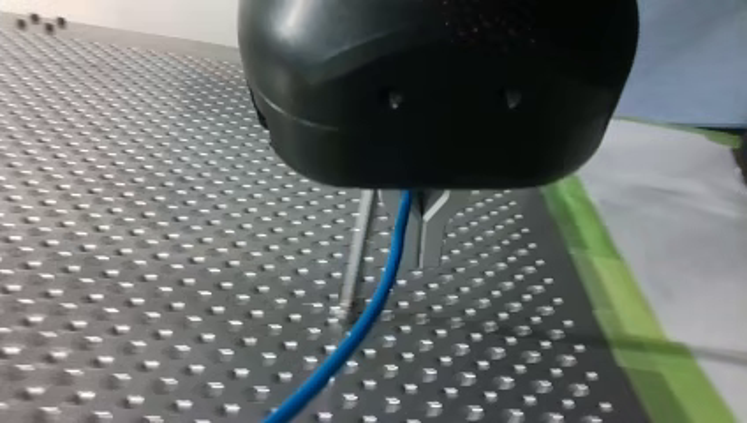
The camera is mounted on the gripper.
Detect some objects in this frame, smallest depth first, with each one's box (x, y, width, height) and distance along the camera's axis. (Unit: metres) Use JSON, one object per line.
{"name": "thin metal rod", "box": [340, 190, 37, 127], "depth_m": 0.284}
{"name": "green tape", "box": [543, 176, 193, 247], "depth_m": 0.297}
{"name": "green tape", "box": [617, 118, 125, 30], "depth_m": 0.714}

